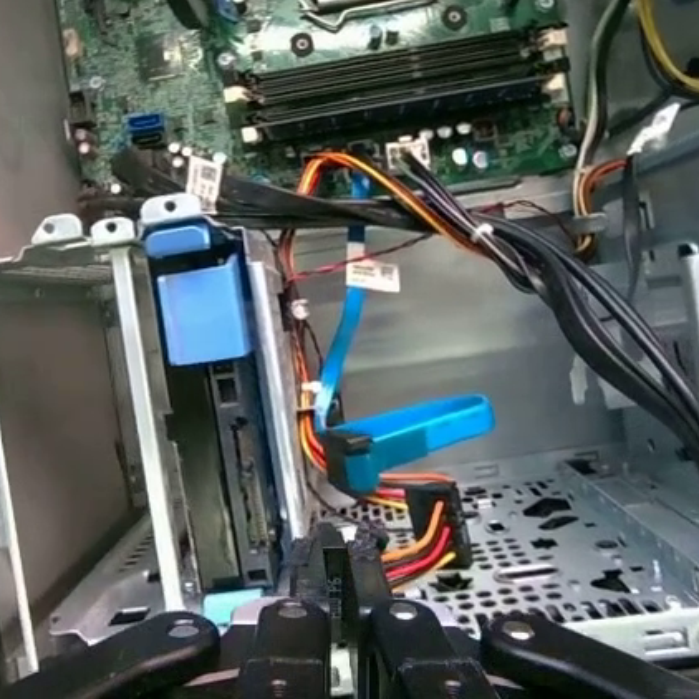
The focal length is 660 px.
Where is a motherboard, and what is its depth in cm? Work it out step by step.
Position in the image: (247, 37)
Endpoints: (63, 46), (565, 46)
Apparent size = 565 − 63 = 502 px
Real size ≈ 24.2 cm
Depth = focal length × real size / apparent size = 660 × 24.2 / 502 = 31.8 cm
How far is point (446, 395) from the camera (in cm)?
33.8
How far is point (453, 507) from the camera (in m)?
0.19
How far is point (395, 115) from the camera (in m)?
0.30
